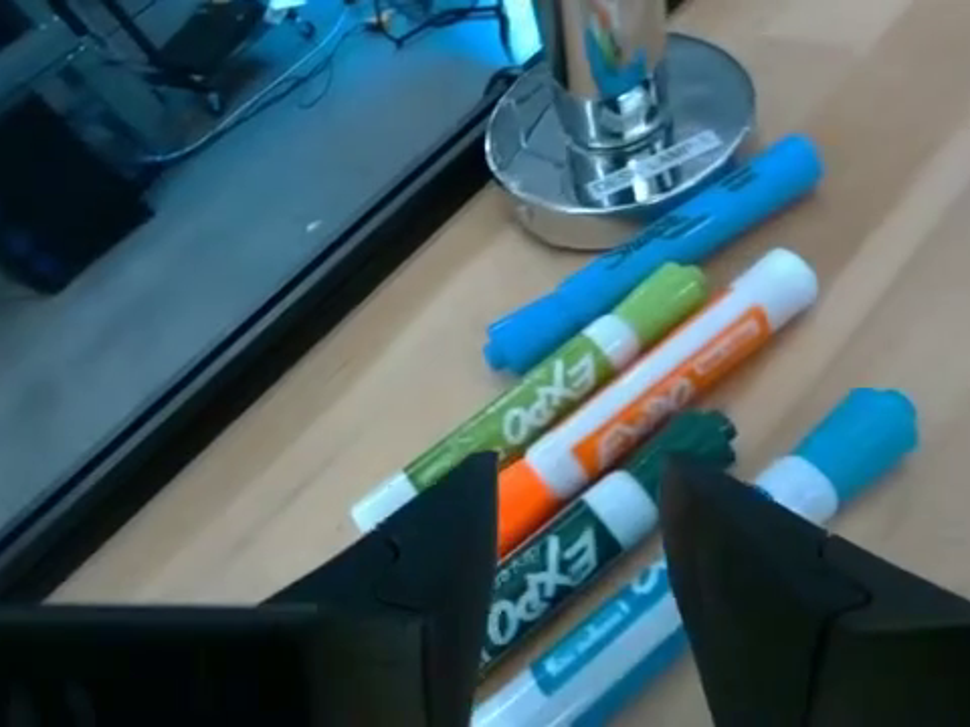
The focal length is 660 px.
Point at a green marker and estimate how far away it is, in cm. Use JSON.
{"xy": [605, 524], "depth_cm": 15.4}
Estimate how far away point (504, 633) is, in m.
0.149
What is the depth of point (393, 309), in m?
0.248
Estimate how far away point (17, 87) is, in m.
2.024
